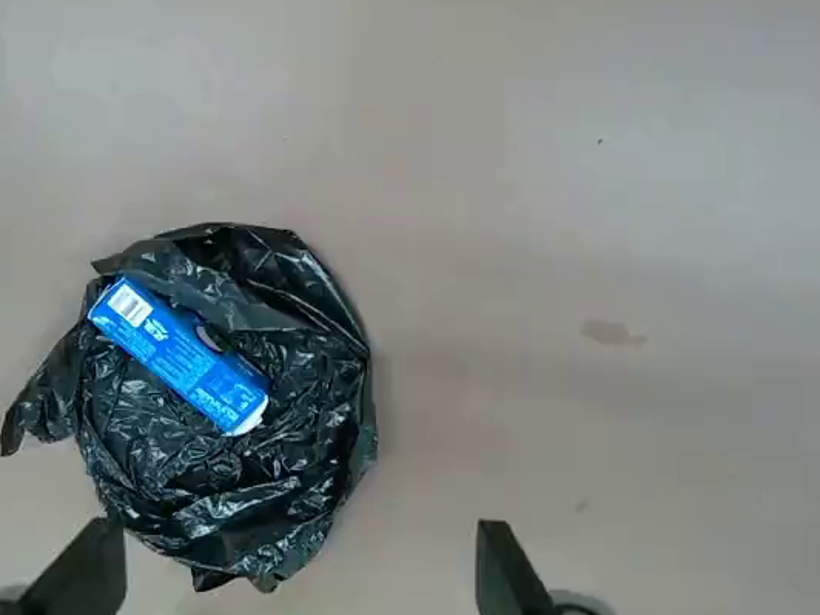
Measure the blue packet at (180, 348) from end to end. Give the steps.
Real size: about 18.6 cm
Opposite edges: (106, 288), (261, 415)
Size in the image = sqrt((261 - 106)^2 + (415 - 288)^2) = 200 px
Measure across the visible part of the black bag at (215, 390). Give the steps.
Real size: about 32.5 cm
Opposite edges: (84, 299), (353, 487)
Size in the image = sqrt((353 - 84)^2 + (487 - 299)^2) = 328 px
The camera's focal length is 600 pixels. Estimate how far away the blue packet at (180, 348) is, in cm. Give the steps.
Distance from the camera = focal length * real size / size in the image = 600 * 18.6 / 200 = 55.8 cm
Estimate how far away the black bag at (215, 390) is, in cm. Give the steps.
Distance from the camera = focal length * real size / size in the image = 600 * 32.5 / 328 = 59.5 cm
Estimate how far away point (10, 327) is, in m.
0.616
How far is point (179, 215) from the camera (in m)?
0.582
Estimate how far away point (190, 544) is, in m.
0.633
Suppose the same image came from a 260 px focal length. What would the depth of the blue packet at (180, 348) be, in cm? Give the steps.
Distance from the camera = focal length * real size / size in the image = 260 * 18.6 / 200 = 24.2 cm
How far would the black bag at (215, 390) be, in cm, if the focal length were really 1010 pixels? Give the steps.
Distance from the camera = focal length * real size / size in the image = 1010 * 32.5 / 328 = 100.1 cm
